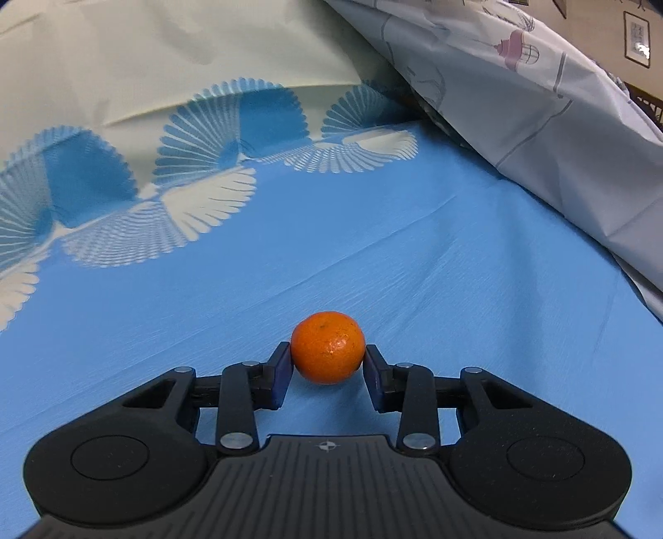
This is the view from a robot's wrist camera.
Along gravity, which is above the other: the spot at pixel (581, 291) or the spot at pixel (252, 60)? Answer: The spot at pixel (252, 60)
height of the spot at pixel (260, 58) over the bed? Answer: 6.0in
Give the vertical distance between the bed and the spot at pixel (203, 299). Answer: 0.0in
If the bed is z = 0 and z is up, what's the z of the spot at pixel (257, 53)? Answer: 6.3in
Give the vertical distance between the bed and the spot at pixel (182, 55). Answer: 7.1in
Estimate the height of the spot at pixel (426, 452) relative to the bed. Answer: 3.8in
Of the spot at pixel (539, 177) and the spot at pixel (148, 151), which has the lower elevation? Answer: The spot at pixel (539, 177)
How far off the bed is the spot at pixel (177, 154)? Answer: 1.5in
